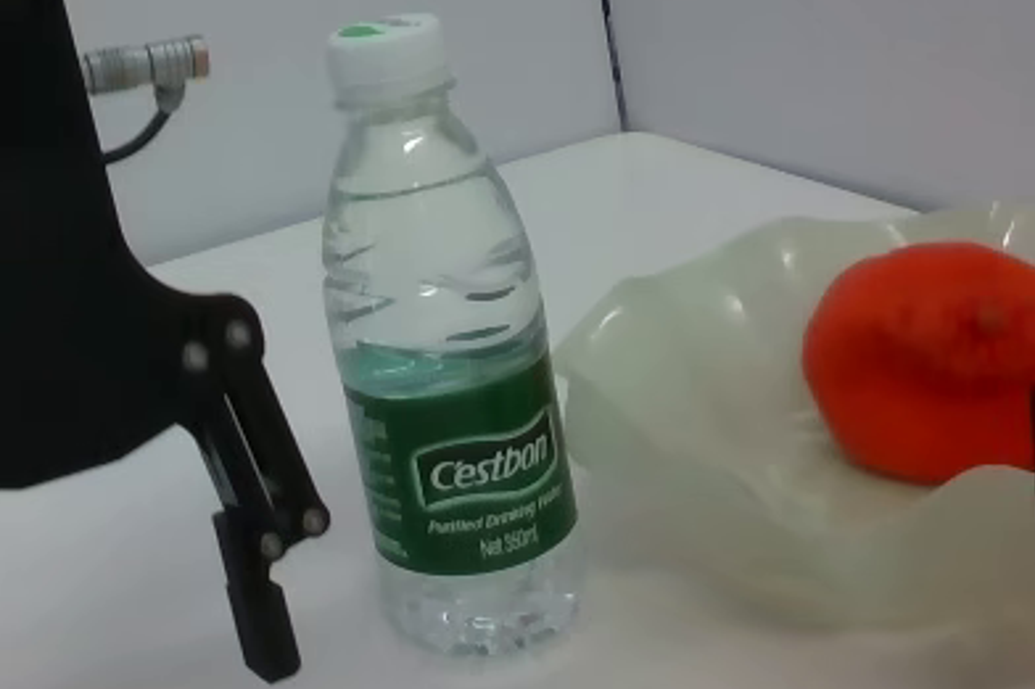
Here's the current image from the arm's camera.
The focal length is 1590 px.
Input: Between saying the fruit plate at column 846, row 545 is on the photo's right and saying it is on the photo's left, which is the mistake, the first or the second?
Output: The second.
Input: Does the part of the fruit plate at column 846, row 545 lie within pixel columns 0 to width / 2?
Output: No.
